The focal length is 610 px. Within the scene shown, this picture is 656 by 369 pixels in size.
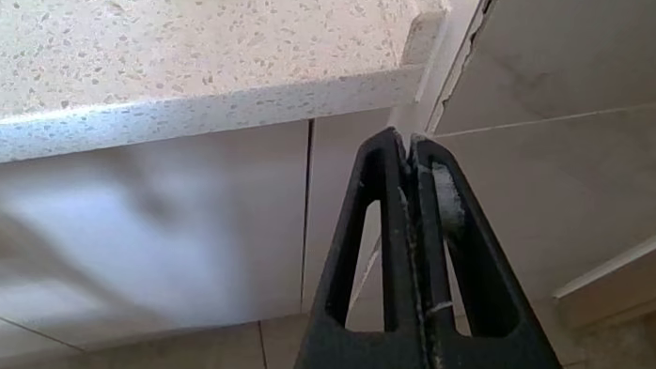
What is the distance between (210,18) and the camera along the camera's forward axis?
309 millimetres

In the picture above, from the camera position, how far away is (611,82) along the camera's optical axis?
0.321 metres

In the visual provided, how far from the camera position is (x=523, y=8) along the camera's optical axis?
0.795ft

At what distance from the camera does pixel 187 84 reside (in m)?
0.295

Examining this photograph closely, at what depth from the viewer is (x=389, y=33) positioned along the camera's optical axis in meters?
0.310

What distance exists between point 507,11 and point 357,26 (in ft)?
0.300

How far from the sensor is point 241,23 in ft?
1.013

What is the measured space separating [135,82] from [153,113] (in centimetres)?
1.7

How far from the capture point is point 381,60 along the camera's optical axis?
306 millimetres

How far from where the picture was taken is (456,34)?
26.6 centimetres

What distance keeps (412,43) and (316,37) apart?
52 mm

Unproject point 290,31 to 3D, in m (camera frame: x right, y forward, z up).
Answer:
(-0.019, 0.309, 0.079)

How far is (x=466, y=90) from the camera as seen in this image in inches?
11.79

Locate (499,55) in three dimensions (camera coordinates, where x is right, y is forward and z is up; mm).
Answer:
(79, 275, 59)

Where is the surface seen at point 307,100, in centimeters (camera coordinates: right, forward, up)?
(-1.0, 31.3, 4.3)

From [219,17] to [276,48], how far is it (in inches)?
1.35
